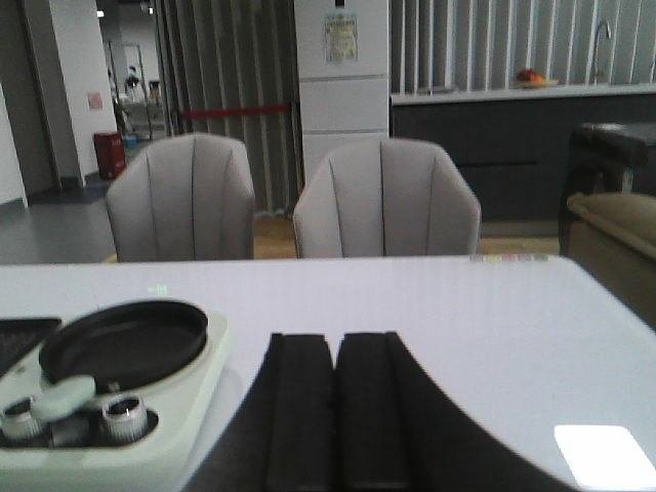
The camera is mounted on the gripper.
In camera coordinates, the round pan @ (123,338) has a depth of 57.7 centimeters.
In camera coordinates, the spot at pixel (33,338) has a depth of 58.8 centimeters.
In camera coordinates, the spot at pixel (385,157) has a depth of 137.9 centimeters.
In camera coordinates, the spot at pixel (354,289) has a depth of 81.6 centimeters.
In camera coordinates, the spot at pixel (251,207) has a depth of 153.7 centimeters.
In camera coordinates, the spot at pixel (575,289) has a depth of 77.4 centimeters.
